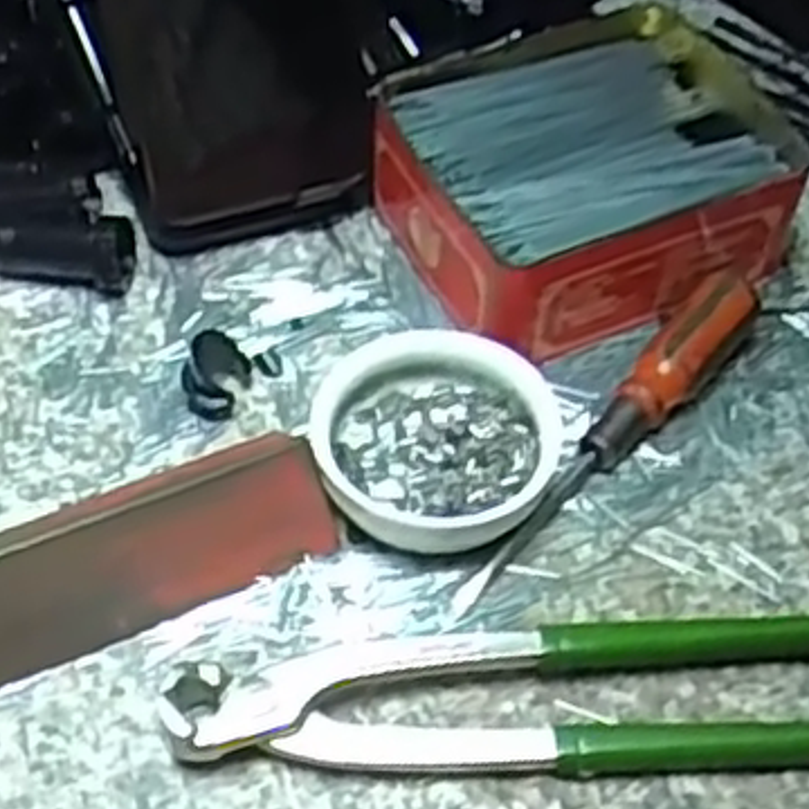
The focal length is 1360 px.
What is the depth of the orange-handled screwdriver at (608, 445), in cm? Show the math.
Edges: (749, 280), (451, 617)
True span parallel to the image plane ≈ 13.6 cm
Apparent span = sqrt((749 - 451)^2 + (617 - 280)^2) = 450 px
Depth = focal length * true span / apparent span = 1360 * 13.6 / 450 = 41.1 cm
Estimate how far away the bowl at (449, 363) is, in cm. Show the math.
Edges: (308, 442), (563, 442)
True span parallel to the image plane ≈ 7.7 cm
Apparent span = 563 - 308 = 255 px
Depth = focal length * true span / apparent span = 1360 * 7.7 / 255 = 41.1 cm
